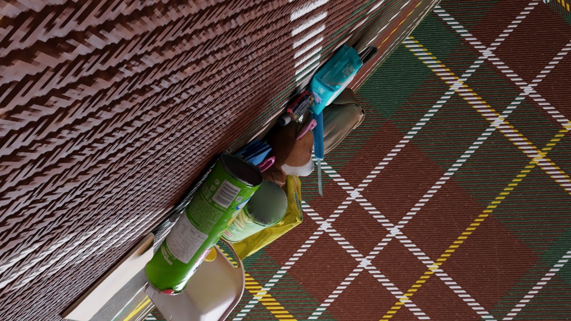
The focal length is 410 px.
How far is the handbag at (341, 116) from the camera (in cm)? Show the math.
Opposite edges: (324, 149), (364, 111)
Actual size across the line of sight ≈ 12.6 cm
Size in pixels = sqrt((364 - 324)^2 + (149 - 111)^2) = 55 px
Depth = focal length * actual size / size in pixels = 410 * 12.6 / 55 = 93.9 cm
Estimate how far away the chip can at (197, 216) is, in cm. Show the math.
Opposite edges: (246, 161), (157, 290)
Actual size across the line of sight ≈ 22.9 cm
Size in pixels = sqrt((246 - 157)^2 + (290 - 161)^2) = 157 px
Depth = focal length * actual size / size in pixels = 410 * 22.9 / 157 = 59.8 cm
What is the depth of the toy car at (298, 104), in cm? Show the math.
Opposite edges: (307, 91), (292, 119)
Actual size across the line of sight ≈ 5.5 cm
Size in pixels = sqrt((307 - 292)^2 + (119 - 91)^2) = 32 px
Depth = focal length * actual size / size in pixels = 410 * 5.5 / 32 = 70.5 cm
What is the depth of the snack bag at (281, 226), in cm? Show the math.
Opposite edges: (300, 181), (239, 257)
Actual size across the line of sight ≈ 21.7 cm
Size in pixels = sqrt((300 - 239)^2 + (257 - 181)^2) = 97 px
Depth = focal length * actual size / size in pixels = 410 * 21.7 / 97 = 91.7 cm
